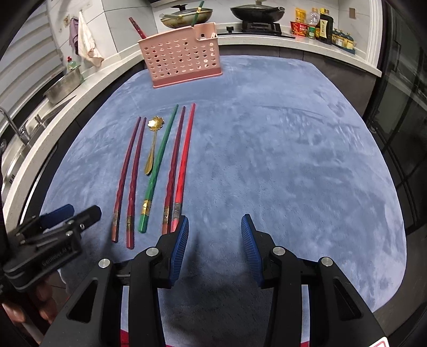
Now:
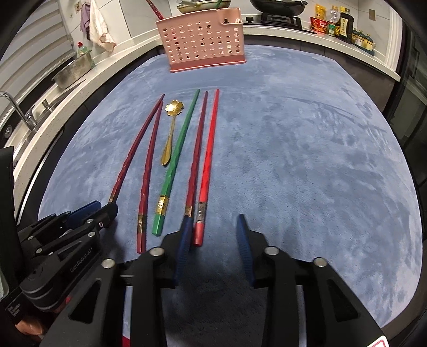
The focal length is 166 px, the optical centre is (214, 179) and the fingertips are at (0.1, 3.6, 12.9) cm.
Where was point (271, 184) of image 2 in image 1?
[236, 185]
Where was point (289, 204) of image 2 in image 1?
[251, 201]
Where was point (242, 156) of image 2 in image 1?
[212, 162]
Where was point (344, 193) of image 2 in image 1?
[307, 188]
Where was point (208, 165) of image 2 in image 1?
[182, 172]
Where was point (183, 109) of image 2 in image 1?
[163, 124]
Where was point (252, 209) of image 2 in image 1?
[219, 207]
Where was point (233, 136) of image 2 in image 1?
[205, 146]
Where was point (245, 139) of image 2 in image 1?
[215, 148]
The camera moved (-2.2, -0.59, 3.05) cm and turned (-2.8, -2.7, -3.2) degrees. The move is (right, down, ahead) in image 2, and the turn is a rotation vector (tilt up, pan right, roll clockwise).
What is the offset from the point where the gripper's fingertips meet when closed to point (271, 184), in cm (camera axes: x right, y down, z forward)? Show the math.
Match in image 1: (236, 185)
Lens distortion: too large to triangulate
Depth: about 15.4 cm
Right of the camera: about 5.5 cm
Down from the camera: about 0.5 cm
Offset = (right, down, depth) - fingertips = (5.5, 0.5, 15.4) - (0.1, 3.6, 12.9) = (5.4, -3.1, 2.5) cm
Is that point where the fingertips would close? no
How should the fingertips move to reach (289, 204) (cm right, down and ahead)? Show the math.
Match in image 1: (251, 201)
Lens distortion: too large to triangulate
Depth: about 14.0 cm
Right of the camera: about 6.8 cm
Down from the camera: about 2.3 cm
Offset = (right, down, depth) - fingertips = (6.8, 2.3, 14.0) - (0.1, 3.6, 12.9) = (6.7, -1.3, 1.1) cm
Is that point where the fingertips would close? no
